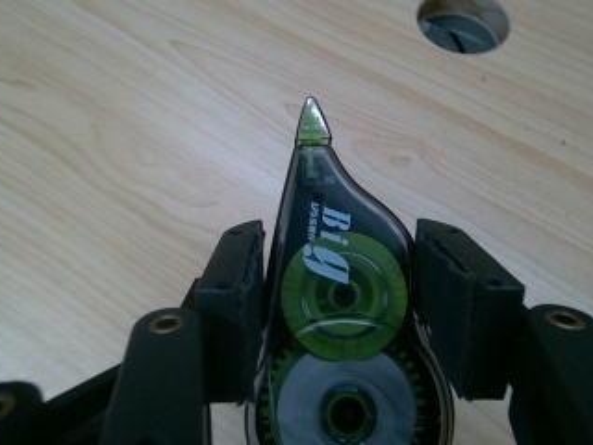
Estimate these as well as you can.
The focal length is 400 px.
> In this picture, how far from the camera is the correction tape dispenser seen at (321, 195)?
9.2 cm
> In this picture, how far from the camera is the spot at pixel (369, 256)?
9.0 cm
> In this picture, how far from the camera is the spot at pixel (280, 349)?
8.9 cm
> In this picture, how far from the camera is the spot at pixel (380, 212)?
9.3 cm
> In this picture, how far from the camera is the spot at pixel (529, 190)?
17.5 cm
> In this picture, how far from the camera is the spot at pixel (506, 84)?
19.9 cm
